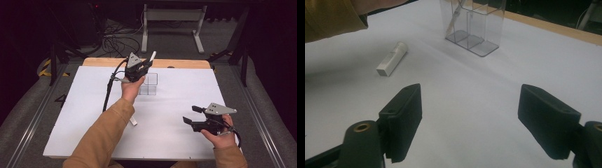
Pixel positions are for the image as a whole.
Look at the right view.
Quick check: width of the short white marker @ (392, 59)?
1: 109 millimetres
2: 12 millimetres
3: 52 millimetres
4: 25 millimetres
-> 4
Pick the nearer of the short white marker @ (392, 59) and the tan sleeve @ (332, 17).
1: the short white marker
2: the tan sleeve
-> 2
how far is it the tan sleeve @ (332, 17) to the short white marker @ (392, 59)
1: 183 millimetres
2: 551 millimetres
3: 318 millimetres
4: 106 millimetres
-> 4
